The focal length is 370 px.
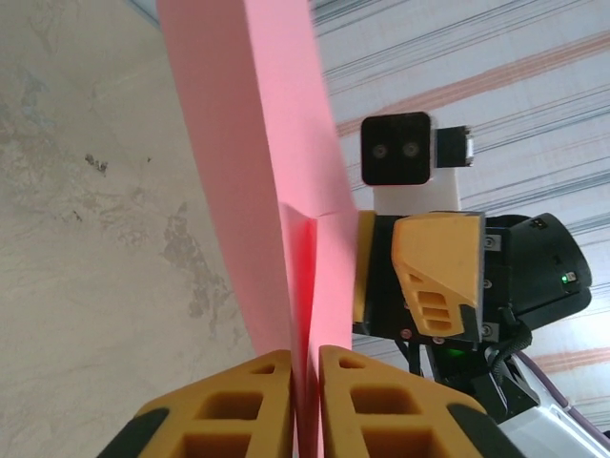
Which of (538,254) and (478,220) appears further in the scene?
(538,254)

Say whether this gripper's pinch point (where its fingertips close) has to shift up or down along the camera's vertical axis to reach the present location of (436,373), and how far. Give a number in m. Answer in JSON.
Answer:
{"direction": "down", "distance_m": 0.073}

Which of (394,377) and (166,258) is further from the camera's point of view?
(166,258)

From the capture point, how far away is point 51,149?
350 millimetres

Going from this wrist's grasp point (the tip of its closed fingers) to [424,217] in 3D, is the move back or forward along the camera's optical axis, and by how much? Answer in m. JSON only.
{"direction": "forward", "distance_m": 0.041}

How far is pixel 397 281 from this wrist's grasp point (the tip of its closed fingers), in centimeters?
11.2

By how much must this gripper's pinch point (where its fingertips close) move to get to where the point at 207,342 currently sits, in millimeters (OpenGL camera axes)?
(-131, -126, -422)

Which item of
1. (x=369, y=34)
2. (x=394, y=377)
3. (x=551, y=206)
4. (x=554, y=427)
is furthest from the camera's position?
(x=369, y=34)

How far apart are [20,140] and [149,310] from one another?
0.209m

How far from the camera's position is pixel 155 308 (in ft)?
1.420

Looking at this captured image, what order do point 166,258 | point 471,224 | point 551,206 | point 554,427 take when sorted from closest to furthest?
point 471,224 < point 554,427 < point 166,258 < point 551,206

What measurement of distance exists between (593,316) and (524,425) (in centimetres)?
50.1

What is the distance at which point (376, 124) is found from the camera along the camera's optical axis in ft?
0.707

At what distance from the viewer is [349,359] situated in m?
0.083

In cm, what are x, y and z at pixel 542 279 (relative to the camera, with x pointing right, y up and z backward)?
(15.6, -3.4, -23.7)

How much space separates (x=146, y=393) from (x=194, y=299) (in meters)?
0.154

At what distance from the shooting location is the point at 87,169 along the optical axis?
1.271 ft

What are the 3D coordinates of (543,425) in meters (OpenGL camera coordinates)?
(0.196, -0.160, -0.296)

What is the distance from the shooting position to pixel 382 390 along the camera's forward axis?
0.071 metres

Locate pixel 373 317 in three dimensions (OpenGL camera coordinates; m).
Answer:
(0.038, -0.048, -0.196)

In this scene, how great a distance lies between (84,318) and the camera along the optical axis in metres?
0.334

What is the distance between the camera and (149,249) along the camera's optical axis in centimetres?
45.1

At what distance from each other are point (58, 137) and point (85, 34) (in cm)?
16.7

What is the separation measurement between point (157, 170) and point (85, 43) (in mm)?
170

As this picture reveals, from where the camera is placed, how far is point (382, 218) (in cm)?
20.4

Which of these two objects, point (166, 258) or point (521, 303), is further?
point (166, 258)

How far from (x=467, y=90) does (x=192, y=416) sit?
29.37 inches
